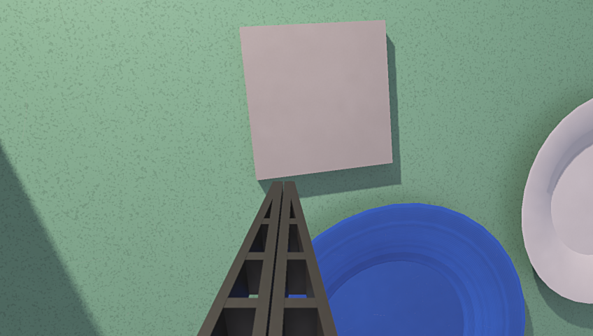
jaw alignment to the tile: right by 1.7 centimetres / up by 1.6 centimetres
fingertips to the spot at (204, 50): 11.7 centimetres
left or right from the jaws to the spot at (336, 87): right
